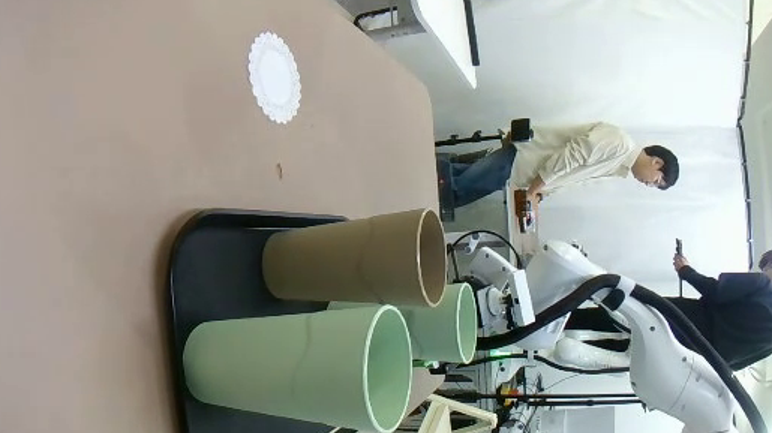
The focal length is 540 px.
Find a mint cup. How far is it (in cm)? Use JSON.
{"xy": [324, 367], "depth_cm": 32.0}
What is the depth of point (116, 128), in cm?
31.2
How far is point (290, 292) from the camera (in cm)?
47.8
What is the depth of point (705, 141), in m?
2.947
